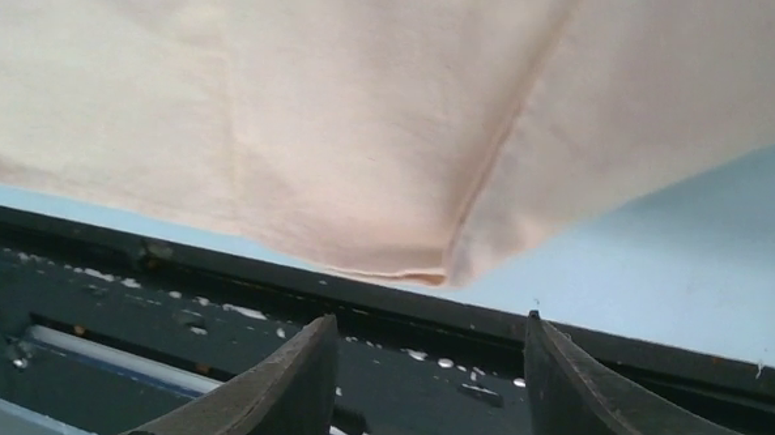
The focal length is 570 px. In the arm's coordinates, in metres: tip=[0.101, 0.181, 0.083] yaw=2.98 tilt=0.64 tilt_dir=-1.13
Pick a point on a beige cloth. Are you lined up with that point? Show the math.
Beige cloth: pixel (375, 111)
Spot straight below the gripper: (495, 260)
Error right in the image ≈ -0.050 m
Error up in the image ≈ 0.049 m
Image right, in the arm's axes = (cos(yaw), sin(yaw)) = (cos(2.98), sin(2.98)) = (-0.987, 0.161)
Image up, in the arm's axes = (-sin(yaw), cos(yaw)) = (-0.161, -0.987)
Move = error right × image right + error up × image up = -0.050 × (-0.987, 0.161) + 0.049 × (-0.161, -0.987) = (0.041, -0.056) m
Goal = tip + move = (0.101, 0.181) + (0.041, -0.056) = (0.142, 0.125) m
Length of the move = √(0.041² + (-0.056)²) = 0.069 m
Lined up (within 0.02 m)? 0.069 ≥ 0.02, so no
